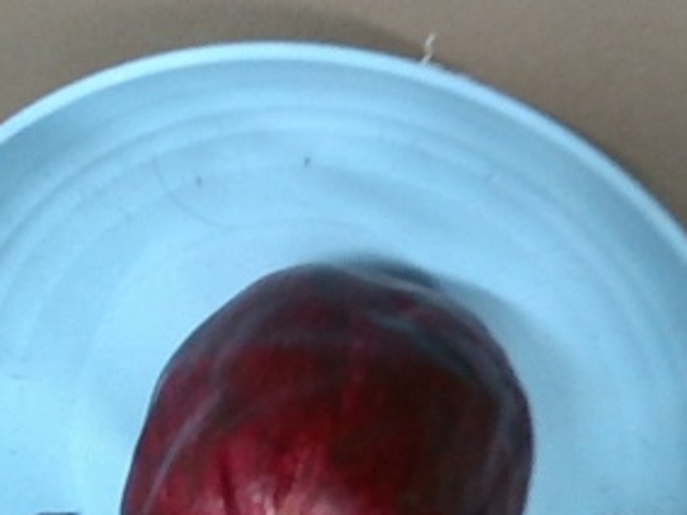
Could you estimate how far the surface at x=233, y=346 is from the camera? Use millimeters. 160 mm
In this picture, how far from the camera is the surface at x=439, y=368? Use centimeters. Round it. 16 cm
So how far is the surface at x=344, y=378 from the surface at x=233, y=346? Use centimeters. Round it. 2 cm
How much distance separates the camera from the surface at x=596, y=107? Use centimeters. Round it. 19 cm
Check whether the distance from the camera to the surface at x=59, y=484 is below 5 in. No
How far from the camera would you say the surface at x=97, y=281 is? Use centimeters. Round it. 21 cm
